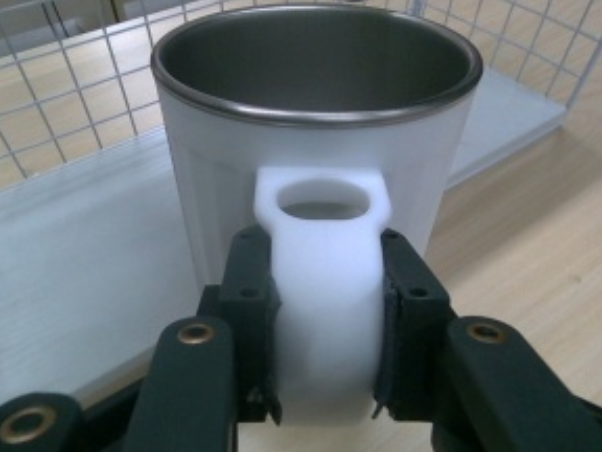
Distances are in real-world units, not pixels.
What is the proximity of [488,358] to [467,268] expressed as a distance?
0.666 feet

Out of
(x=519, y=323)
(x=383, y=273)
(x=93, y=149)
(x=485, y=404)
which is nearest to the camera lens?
(x=485, y=404)

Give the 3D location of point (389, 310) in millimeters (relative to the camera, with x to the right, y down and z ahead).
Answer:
(15, 15, 79)

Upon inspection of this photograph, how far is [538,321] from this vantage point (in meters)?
0.24

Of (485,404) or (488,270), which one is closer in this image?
(485,404)

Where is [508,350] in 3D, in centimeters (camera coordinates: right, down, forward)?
(3.0, 1.8, 6.8)

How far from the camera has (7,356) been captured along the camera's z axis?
197mm

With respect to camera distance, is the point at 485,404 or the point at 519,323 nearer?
the point at 485,404

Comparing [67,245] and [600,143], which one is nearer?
[67,245]

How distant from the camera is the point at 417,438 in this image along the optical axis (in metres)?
0.20

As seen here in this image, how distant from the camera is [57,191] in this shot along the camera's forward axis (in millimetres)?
267

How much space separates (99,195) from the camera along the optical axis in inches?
10.46

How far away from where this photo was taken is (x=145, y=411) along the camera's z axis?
5.3cm

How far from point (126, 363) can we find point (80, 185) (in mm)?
125

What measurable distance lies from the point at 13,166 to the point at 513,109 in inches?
13.90

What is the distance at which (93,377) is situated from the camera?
19.4 centimetres

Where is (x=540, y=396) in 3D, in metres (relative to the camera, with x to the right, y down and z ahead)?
(0.030, 0.021, 0.058)

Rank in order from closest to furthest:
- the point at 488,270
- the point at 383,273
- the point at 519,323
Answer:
the point at 383,273, the point at 519,323, the point at 488,270

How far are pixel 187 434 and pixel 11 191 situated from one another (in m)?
0.28

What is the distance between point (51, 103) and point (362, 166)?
34.2 centimetres

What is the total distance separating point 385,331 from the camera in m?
0.08

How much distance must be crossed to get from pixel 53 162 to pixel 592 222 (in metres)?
0.35

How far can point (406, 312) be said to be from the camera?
0.247 feet
